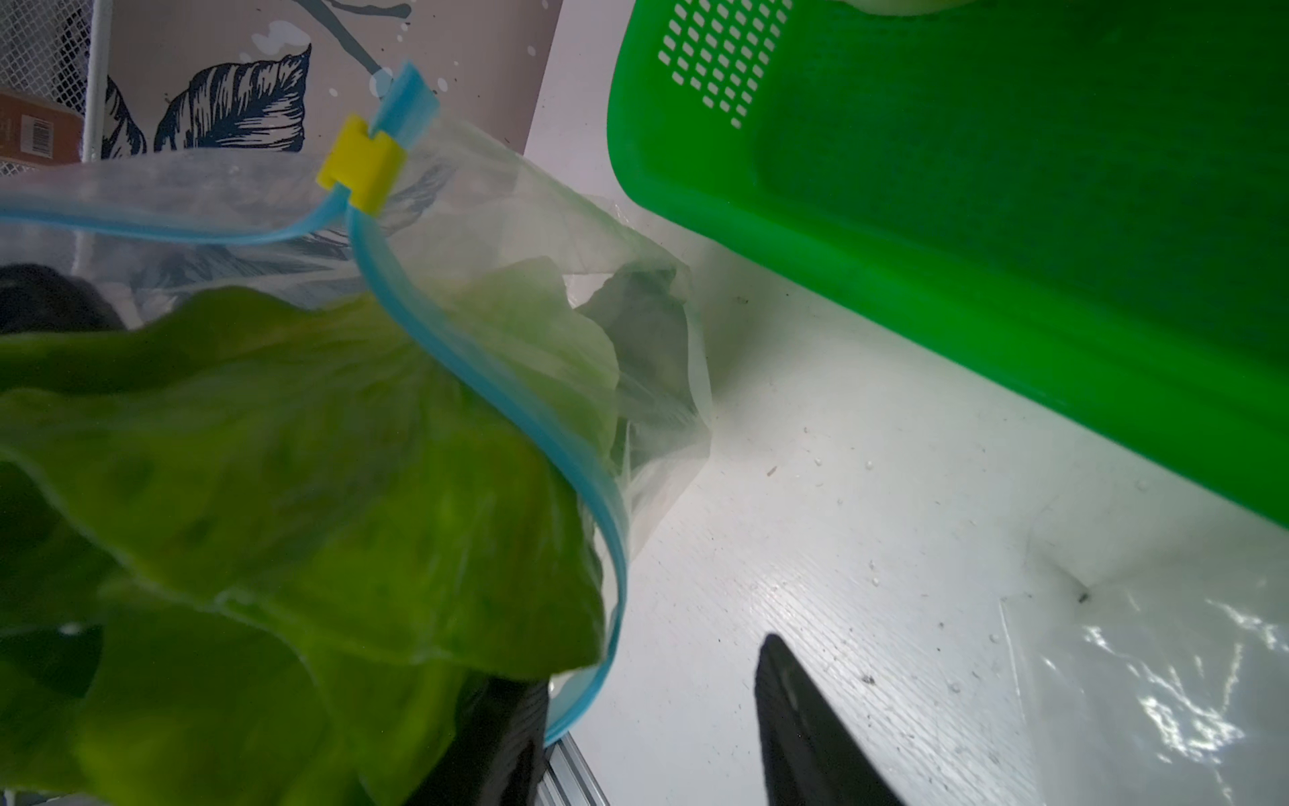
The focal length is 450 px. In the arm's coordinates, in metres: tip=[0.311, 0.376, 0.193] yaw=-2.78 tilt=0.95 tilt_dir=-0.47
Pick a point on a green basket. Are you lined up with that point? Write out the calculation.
Green basket: pixel (1014, 172)
Going straight down, the gripper lands at: (649, 656)
Gap right in the picture: about 0.063 m
Gap up in the picture: about 0.164 m
Picture right, in the arm's axes = (cos(yaw), sin(yaw)) = (cos(-2.78), sin(-2.78)) = (-0.935, -0.354)
Picture up, in the arm's axes = (-sin(yaw), cos(yaw)) = (0.354, -0.935)
Move = gap right * picture right + gap up * picture up = 0.063 * (-0.935, -0.354) + 0.164 * (0.354, -0.935) = (-0.001, -0.176) m
New position = tip + move = (0.311, 0.376) + (-0.001, -0.176) = (0.310, 0.200) m
Distance to move = sqrt((-0.001)^2 + (-0.176)^2) = 0.176 m
Lined up (within 0.02 m)? 0.176 >= 0.02, so no
